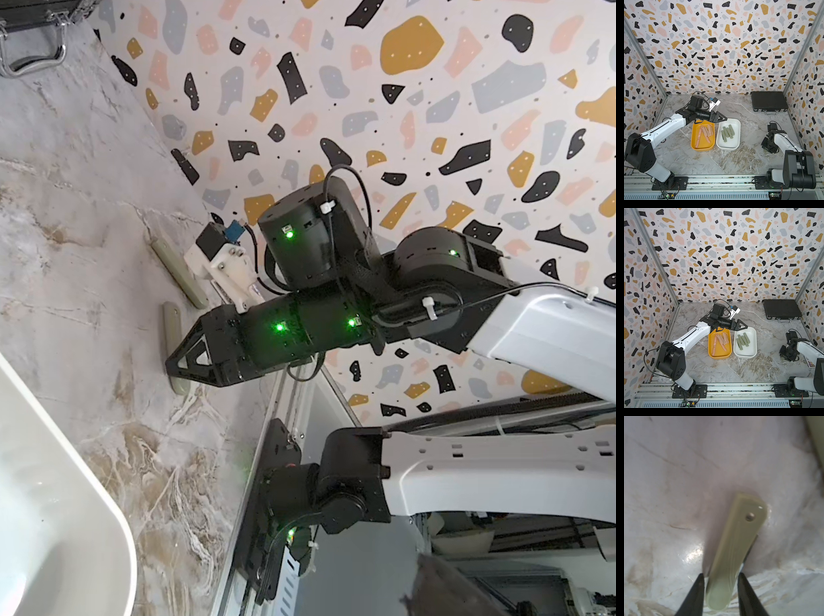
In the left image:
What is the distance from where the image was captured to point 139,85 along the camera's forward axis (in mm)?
607

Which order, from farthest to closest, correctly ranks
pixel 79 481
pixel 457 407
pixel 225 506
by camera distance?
1. pixel 457 407
2. pixel 225 506
3. pixel 79 481

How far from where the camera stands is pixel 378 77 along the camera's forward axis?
1.936 feet

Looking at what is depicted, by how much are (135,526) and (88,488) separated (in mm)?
115

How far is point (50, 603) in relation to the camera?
0.25 meters

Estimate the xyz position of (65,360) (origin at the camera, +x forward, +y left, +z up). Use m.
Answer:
(0.336, 0.201, -0.041)

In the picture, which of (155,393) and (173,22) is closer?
(155,393)

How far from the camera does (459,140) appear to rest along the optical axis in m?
0.62

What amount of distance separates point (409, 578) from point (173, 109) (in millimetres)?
841

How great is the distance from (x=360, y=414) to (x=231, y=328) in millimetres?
523

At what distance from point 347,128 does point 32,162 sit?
15.66 inches

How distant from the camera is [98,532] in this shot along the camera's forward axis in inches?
10.42

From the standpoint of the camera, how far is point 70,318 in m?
0.35

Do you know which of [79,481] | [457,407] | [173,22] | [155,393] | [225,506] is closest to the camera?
[79,481]

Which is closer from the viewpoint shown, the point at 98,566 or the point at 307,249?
the point at 98,566

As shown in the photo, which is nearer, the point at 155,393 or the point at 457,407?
the point at 155,393

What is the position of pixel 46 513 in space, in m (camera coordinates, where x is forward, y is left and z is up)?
(0.266, 0.176, -0.132)

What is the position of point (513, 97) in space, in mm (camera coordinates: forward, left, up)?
(599, -223, 225)

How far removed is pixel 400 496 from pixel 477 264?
213 mm

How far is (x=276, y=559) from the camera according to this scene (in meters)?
0.49

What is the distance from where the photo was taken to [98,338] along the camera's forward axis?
37.5 centimetres

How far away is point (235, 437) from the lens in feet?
1.69

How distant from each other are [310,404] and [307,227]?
0.42 metres
